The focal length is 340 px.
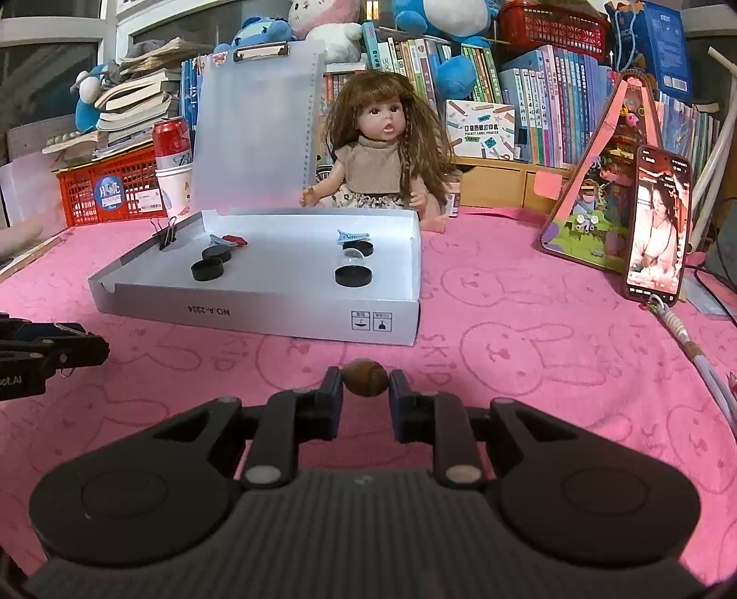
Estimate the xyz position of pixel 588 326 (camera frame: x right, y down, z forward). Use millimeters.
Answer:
(192, 28, 248)

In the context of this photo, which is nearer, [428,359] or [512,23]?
[428,359]

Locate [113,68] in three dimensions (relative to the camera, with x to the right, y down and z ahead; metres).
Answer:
(-0.579, -0.518, 0.496)

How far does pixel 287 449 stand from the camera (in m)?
0.064

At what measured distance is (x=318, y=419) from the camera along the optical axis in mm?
91

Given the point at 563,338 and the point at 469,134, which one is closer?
the point at 563,338

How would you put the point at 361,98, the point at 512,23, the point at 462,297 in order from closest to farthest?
the point at 462,297, the point at 361,98, the point at 512,23

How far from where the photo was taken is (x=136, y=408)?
16.9 centimetres

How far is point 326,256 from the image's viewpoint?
1.196 ft

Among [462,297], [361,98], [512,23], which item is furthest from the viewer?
[512,23]

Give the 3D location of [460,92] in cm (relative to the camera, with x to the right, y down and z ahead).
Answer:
(15.5, -32.6, 47.1)

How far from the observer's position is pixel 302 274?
0.328 meters

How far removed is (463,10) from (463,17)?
0.016m

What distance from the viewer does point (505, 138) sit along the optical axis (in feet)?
1.622

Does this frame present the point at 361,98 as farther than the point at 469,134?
No

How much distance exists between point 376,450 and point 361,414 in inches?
1.03

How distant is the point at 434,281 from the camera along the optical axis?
1.052 ft

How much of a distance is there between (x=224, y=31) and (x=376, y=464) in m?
0.979

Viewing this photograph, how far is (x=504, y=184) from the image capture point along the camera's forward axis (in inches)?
20.43

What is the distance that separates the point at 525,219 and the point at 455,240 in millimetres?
182

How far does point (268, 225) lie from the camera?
0.434 metres

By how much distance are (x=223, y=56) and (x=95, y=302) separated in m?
0.469

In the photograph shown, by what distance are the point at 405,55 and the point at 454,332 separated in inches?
20.32
